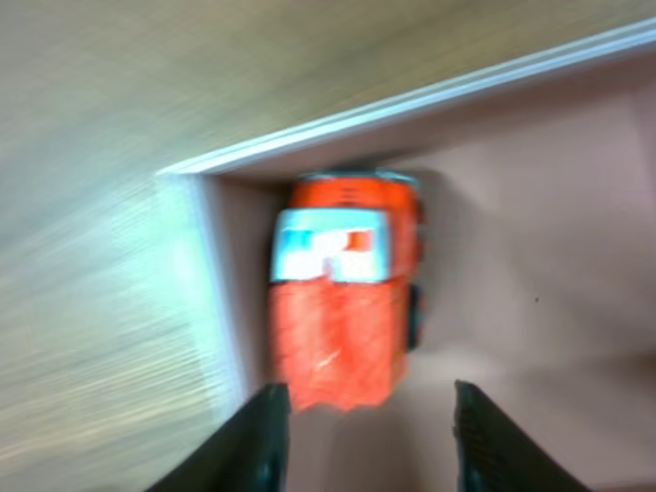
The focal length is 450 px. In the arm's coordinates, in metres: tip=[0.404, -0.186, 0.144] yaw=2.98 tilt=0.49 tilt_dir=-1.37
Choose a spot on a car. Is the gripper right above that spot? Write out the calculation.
Car: pixel (349, 234)
Where the gripper would land: (425, 310)
Gap right in the image ≈ -0.026 m
Gap up in the image ≈ 0.039 m
Image right, in the arm's axes = (cos(yaw), sin(yaw)) = (cos(2.98), sin(2.98)) = (-0.987, 0.161)
Image up, in the arm's axes = (-sin(yaw), cos(yaw)) = (-0.161, -0.987)
Move = gap right * image right + gap up * image up = -0.026 * (-0.987, 0.161) + 0.039 * (-0.161, -0.987) = (0.019, -0.043) m
Goal = tip + move = (0.404, -0.186) + (0.019, -0.043) = (0.423, -0.229) m
Distance to move = sqrt(0.019^2 + (-0.043)^2) = 0.047 m
Lined up (within 0.02 m)? 0.047 >= 0.02, so no
